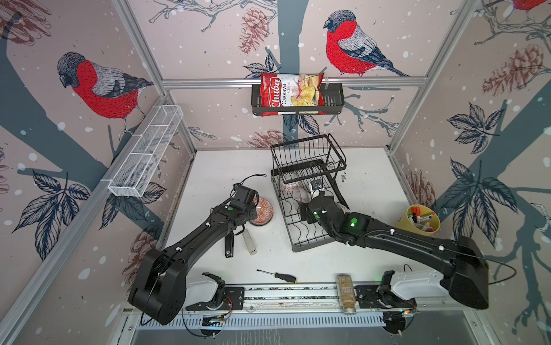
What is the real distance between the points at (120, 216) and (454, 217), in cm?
125.3
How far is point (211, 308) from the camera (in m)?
0.71
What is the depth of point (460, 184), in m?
0.79
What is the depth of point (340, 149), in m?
0.85
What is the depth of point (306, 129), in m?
1.20
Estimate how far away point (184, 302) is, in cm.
45.3
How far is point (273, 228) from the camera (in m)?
0.92
